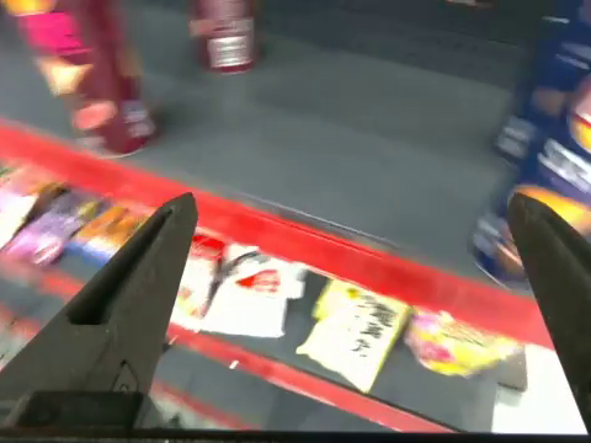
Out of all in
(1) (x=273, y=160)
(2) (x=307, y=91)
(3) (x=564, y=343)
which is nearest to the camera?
(3) (x=564, y=343)

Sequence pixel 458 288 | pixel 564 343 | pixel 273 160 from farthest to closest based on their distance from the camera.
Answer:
1. pixel 273 160
2. pixel 458 288
3. pixel 564 343

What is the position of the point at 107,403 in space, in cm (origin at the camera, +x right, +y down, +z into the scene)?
(-2.9, 2.8, 6.4)

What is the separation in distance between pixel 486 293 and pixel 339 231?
5.08 inches

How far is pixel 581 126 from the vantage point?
8.43 inches

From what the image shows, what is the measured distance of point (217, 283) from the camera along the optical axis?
773mm

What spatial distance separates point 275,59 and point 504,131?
0.293 metres

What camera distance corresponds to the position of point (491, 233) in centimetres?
29.9

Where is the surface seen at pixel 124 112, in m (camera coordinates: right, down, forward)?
(-0.147, -0.094, 0.360)

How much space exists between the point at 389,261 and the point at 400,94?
24.3 centimetres

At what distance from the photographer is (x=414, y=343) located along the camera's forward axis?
0.690 m

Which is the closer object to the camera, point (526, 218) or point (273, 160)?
point (526, 218)

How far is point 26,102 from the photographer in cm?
46.6

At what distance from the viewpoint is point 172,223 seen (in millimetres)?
106

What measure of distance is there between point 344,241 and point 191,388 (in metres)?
0.829

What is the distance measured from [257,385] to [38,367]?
3.266ft

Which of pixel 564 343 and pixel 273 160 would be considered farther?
pixel 273 160

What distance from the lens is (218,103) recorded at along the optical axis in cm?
46.1

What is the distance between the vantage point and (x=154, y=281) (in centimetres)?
9.5

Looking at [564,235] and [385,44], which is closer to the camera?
[564,235]

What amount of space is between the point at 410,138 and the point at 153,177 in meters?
0.264

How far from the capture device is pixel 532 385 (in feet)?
3.808

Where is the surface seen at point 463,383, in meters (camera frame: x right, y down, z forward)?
(0.292, 0.282, 0.689)
